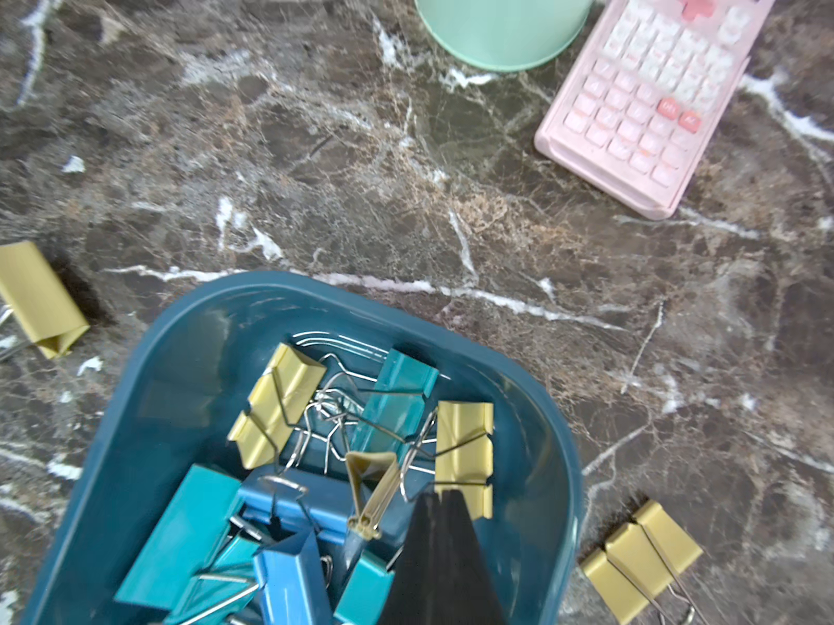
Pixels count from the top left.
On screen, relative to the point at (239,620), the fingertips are higher.
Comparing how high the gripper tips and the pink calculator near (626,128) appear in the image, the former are lower.
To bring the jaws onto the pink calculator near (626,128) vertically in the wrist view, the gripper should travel 9 centimetres up.
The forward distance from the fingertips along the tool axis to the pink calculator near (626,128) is 14 centimetres.
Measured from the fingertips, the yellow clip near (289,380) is 10 centimetres away.
